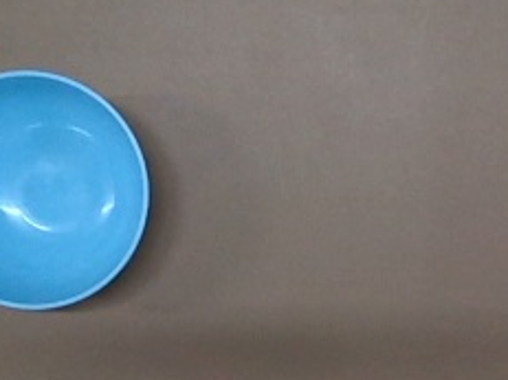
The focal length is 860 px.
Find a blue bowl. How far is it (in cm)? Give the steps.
Position in the image: (27, 165)
Opposite edges: (29, 71), (29, 308)
Size in the image = 308 - 71 = 237 px
Physical size ≈ 13.6 cm
Distance from the camera = focal length × physical size / size in the image = 860 × 13.6 / 237 = 49.4 cm
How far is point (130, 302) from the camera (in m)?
0.538
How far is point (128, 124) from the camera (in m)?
0.527
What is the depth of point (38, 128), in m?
0.506
